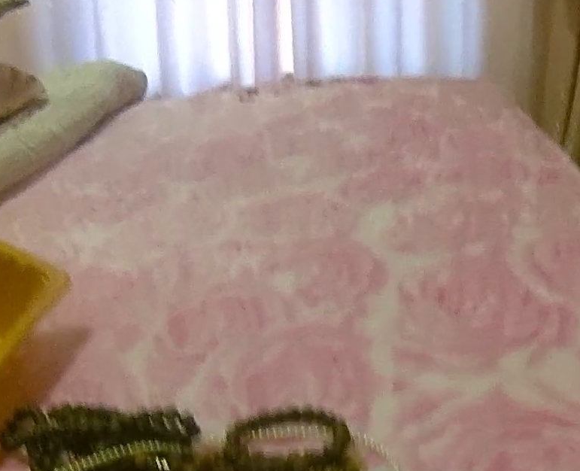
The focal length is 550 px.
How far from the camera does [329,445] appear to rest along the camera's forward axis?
0.238 metres

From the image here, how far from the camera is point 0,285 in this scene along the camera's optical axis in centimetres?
37.6

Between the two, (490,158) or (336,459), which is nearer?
(336,459)

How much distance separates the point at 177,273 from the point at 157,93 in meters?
1.619

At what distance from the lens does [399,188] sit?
59.7 cm

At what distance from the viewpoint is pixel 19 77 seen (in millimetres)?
927

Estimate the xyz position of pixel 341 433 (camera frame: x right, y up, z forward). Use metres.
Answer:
(0.022, -0.090, 0.245)

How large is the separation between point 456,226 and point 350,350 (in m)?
0.200

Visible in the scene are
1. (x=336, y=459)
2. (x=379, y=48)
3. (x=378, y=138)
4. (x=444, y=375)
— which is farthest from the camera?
(x=379, y=48)

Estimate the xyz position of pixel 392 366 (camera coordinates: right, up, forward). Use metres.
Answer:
(0.057, -0.073, 0.307)

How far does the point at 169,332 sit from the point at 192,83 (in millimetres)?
1669

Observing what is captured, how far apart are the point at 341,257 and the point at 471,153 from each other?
32.6 centimetres

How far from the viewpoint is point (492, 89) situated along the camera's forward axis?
3.565 ft

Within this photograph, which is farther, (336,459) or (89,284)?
(89,284)

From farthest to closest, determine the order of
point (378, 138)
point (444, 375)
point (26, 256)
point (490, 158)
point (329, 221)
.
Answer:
1. point (378, 138)
2. point (490, 158)
3. point (329, 221)
4. point (26, 256)
5. point (444, 375)

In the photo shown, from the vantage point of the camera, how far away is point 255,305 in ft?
1.301

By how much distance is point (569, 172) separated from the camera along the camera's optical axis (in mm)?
615

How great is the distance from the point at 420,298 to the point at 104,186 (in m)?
0.533

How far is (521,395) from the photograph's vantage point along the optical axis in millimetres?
266

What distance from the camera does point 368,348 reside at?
32.6 cm

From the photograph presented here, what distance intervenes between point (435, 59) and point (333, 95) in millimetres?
788

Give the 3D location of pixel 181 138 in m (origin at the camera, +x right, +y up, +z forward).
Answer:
(-0.189, 0.170, 0.956)

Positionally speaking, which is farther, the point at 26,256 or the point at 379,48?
the point at 379,48
